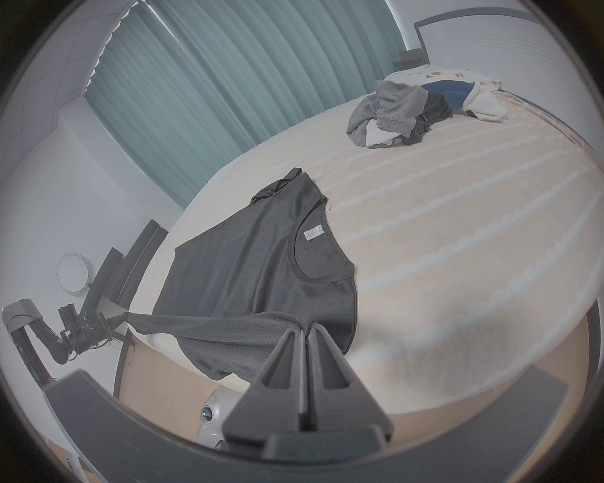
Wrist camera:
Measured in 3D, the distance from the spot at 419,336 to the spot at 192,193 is 9 ft.
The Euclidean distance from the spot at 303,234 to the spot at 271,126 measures 5 ft.
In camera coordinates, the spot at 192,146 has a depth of 5 ft.
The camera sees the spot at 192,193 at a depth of 7 ft.
